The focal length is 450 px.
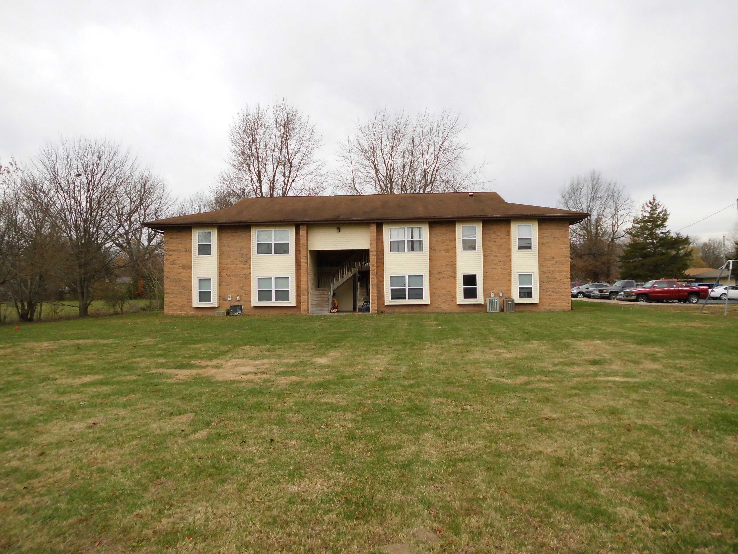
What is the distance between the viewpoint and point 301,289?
82.5 ft

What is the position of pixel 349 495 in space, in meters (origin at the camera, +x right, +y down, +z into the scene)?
(-0.17, 1.93, 3.99)

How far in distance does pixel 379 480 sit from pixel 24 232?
26687mm

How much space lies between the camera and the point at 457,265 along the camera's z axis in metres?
24.8

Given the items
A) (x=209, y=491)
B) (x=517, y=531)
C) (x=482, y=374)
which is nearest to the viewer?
(x=517, y=531)

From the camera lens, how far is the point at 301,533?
3436mm

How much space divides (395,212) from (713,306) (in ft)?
64.1

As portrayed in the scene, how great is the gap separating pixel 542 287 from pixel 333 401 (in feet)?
66.8

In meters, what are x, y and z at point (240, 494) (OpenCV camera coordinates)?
(-1.14, 1.93, 4.00)

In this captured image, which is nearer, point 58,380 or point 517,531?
point 517,531

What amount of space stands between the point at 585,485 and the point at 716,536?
0.99m

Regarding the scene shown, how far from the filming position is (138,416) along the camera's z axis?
6250 mm

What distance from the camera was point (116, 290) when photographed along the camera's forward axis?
30.6 m

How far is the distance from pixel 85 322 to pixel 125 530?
22.7 meters

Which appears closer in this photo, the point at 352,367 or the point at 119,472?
the point at 119,472

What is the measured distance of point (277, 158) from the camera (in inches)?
1523

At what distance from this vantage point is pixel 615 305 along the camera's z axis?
2944 centimetres

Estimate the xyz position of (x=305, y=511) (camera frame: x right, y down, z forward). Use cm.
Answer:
(-53, 194, 373)

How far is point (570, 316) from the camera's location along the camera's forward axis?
805 inches

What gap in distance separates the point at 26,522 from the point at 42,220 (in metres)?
27.0

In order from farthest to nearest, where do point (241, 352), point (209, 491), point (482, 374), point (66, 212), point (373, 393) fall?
point (66, 212)
point (241, 352)
point (482, 374)
point (373, 393)
point (209, 491)

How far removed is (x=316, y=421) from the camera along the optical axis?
19.7 feet

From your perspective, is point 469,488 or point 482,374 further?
point 482,374
